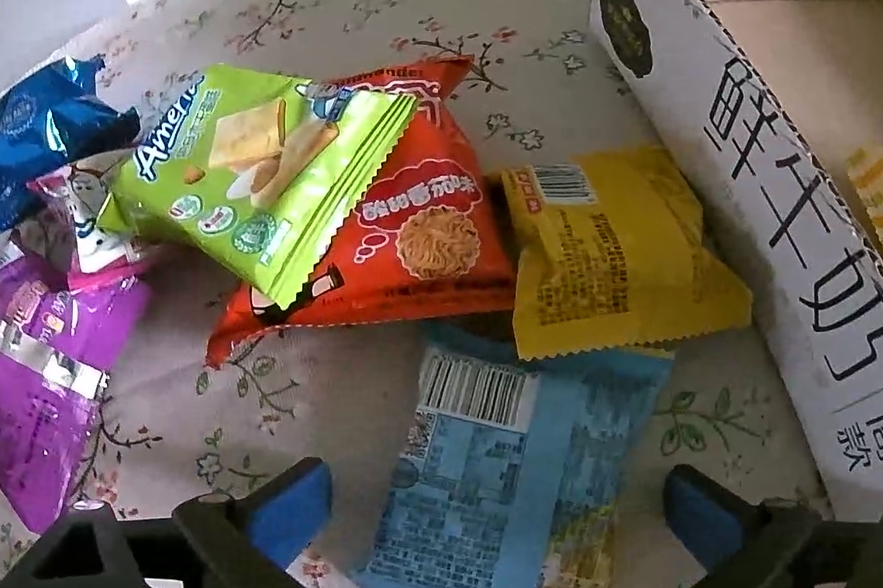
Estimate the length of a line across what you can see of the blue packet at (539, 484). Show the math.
Actual size ≈ 5.6 cm
Opposite edges: (402, 449), (614, 504)
Size in the image = √((614 - 402)² + (504 - 449)²) = 219 px
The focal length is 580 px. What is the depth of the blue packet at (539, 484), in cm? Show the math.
Depth = focal length · actual size / size in the image = 580 · 5.6 / 219 = 14.8 cm
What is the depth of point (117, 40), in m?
0.257
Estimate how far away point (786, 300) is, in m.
0.143
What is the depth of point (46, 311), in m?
0.147
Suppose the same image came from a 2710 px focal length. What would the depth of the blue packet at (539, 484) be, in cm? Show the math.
Depth = focal length · actual size / size in the image = 2710 · 5.6 / 219 = 69.3 cm
